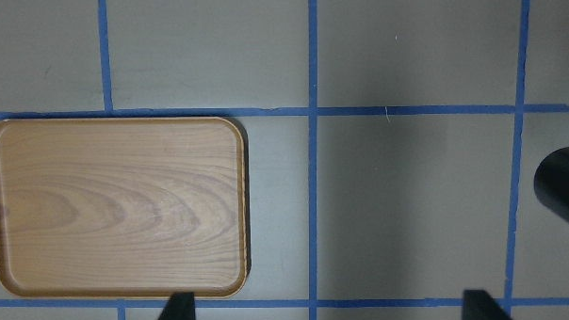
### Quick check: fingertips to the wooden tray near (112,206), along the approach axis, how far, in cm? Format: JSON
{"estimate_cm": 37.0}

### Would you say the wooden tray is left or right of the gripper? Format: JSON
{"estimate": "left"}

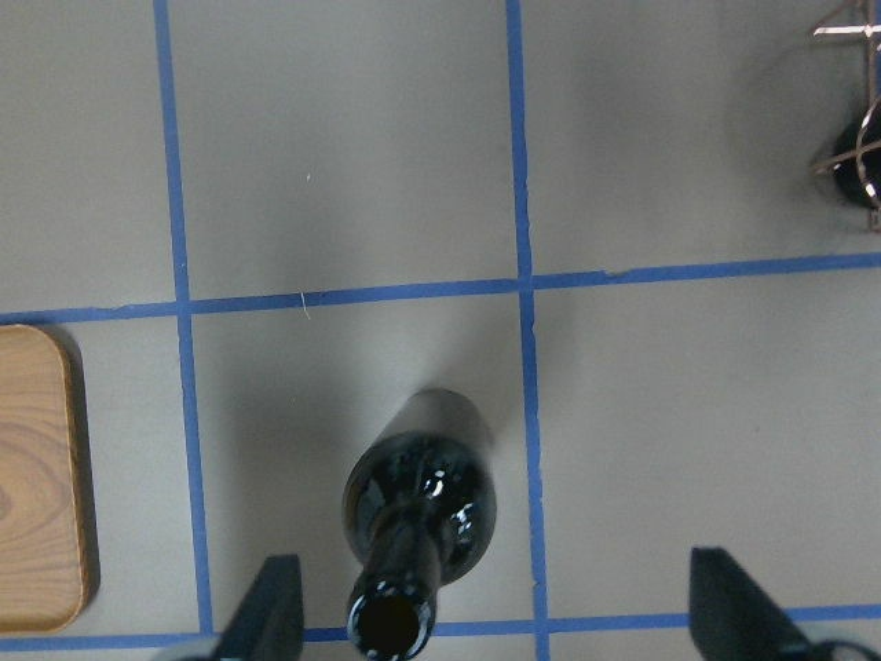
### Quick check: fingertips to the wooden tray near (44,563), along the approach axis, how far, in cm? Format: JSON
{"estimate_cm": 29.6}

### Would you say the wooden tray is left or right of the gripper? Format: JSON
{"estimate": "left"}

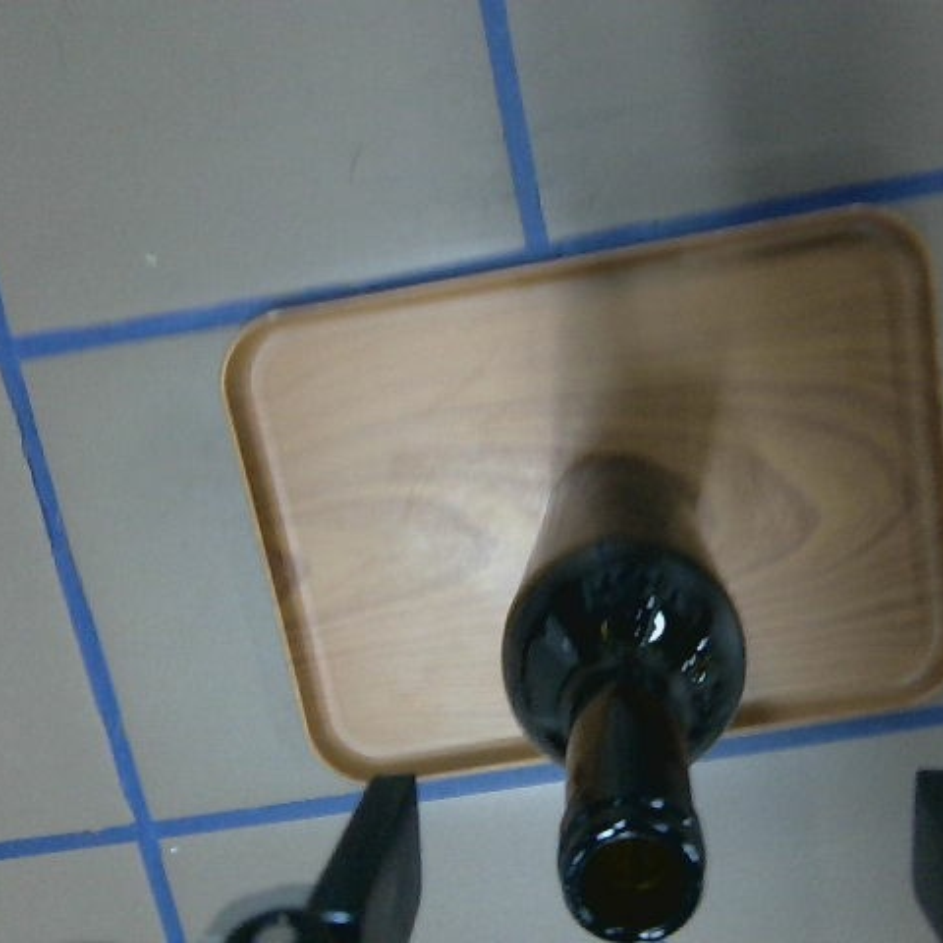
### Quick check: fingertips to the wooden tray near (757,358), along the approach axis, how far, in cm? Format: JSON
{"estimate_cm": 26.8}

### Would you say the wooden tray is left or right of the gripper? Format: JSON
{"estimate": "right"}

